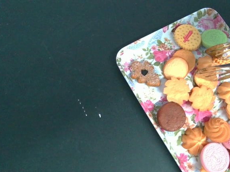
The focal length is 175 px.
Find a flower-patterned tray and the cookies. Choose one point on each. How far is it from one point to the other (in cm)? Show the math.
Flower-patterned tray: pixel (131, 74), depth: about 28.2 cm
Cookies: pixel (217, 129), depth: about 26.1 cm
Offset in the image plane: about 15.7 cm
Depth offset = 28.2 - 26.1 = 2.1 cm
Total distance = sqrt(offset in the image plane^2 + depth offset^2) = sqrt(15.7^2 + 2.1^2) = 15.8 cm
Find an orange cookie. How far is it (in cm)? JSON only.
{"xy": [206, 62], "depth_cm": 28.8}
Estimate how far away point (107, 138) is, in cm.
26.4
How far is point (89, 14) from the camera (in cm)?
30.4
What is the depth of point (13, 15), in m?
0.288
